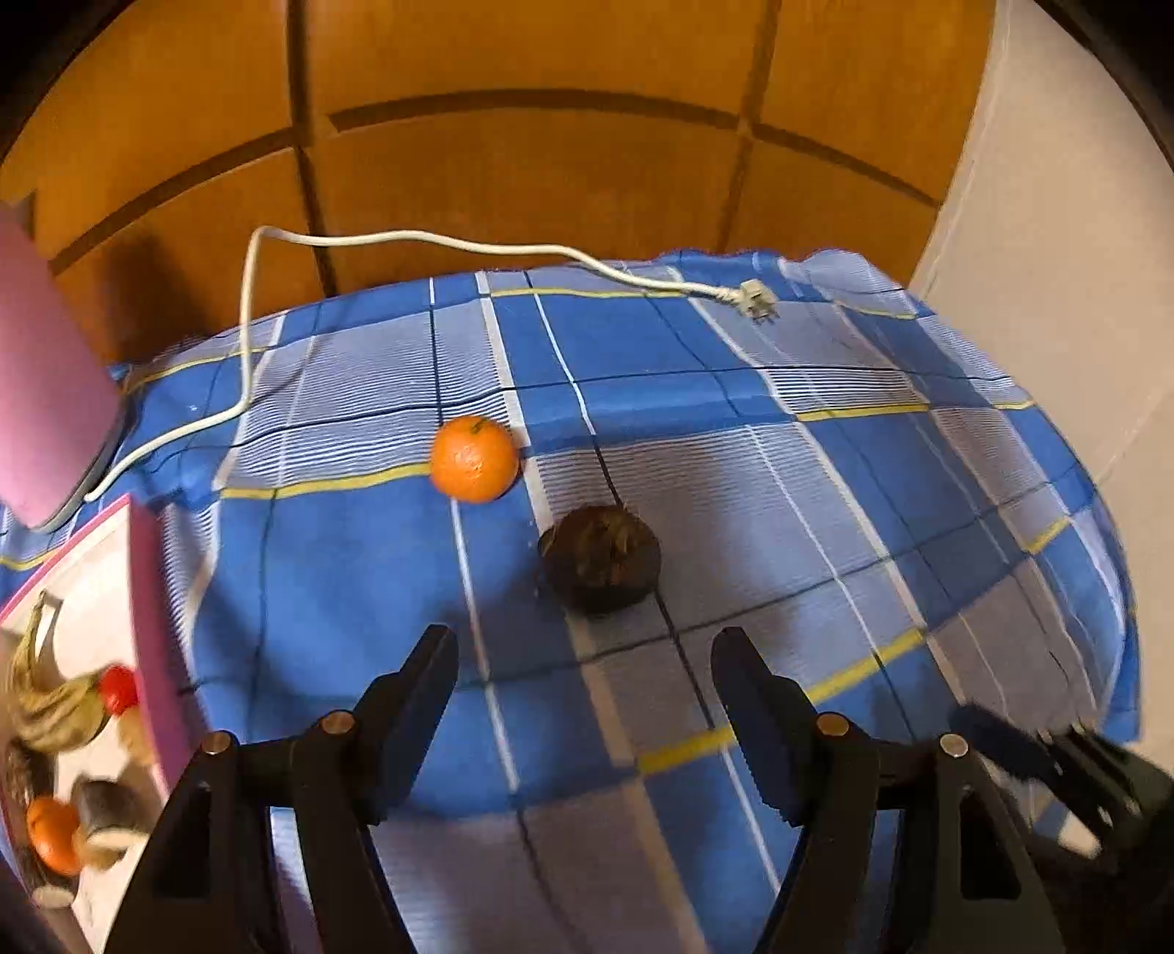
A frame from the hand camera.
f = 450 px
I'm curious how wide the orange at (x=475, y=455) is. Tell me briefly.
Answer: About 3.9 cm across.
